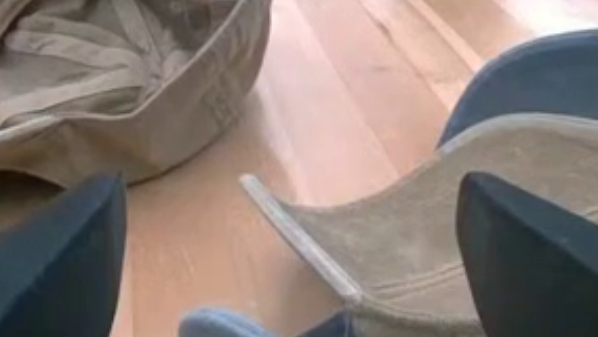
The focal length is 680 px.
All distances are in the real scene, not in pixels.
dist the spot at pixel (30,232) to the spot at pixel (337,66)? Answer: 14.7 in
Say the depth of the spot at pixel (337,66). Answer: 17.3 in
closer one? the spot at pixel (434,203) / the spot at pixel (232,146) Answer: the spot at pixel (434,203)
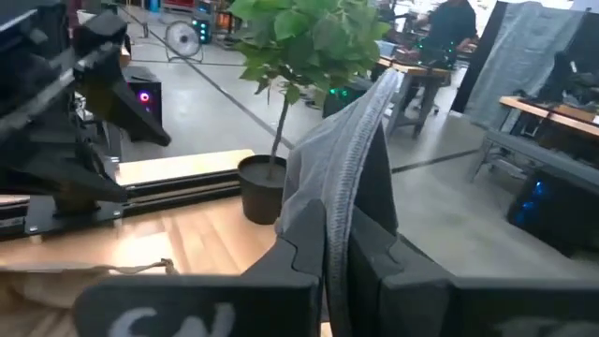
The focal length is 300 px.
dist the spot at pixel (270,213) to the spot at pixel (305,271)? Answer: 20.5 in
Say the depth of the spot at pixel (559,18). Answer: 127.4 in
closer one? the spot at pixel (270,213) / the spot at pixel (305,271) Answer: the spot at pixel (305,271)
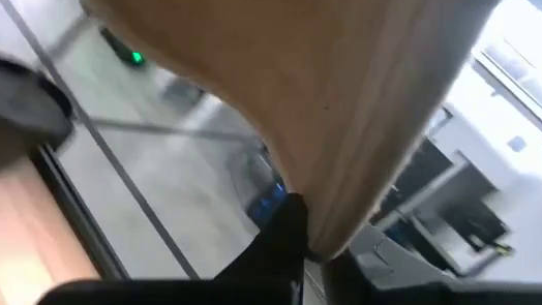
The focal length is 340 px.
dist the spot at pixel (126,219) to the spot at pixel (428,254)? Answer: 91.6 in
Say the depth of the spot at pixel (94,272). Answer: 15.7 in
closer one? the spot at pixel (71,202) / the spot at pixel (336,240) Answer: the spot at pixel (336,240)
